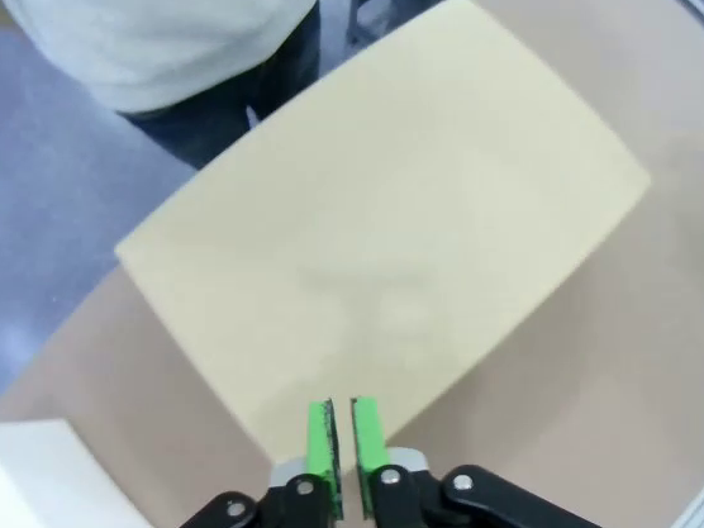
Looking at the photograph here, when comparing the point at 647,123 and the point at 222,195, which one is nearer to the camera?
the point at 222,195

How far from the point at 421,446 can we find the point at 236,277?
22.3 cm

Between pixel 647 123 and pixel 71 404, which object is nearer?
pixel 71 404

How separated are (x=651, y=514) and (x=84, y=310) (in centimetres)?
62.7

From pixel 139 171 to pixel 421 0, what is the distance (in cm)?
105.7

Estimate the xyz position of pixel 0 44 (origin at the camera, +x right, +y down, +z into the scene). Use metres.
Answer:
(-1.726, -1.112, 1.614)

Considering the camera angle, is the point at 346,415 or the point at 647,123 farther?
the point at 647,123

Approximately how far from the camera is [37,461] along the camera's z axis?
0.982 feet

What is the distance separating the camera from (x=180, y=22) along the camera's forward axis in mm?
382

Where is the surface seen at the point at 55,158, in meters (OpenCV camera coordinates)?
(-1.132, -0.414, 1.478)

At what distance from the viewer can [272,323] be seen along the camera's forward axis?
0.922 feet

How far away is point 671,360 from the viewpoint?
0.384 metres

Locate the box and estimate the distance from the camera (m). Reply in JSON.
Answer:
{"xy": [388, 248], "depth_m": 0.288}

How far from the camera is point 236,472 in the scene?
1.251ft

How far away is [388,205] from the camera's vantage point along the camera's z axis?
0.293 metres

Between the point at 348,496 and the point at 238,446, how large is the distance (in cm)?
10.9

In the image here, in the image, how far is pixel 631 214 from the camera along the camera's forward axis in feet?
1.347

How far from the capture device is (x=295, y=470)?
0.375 ft
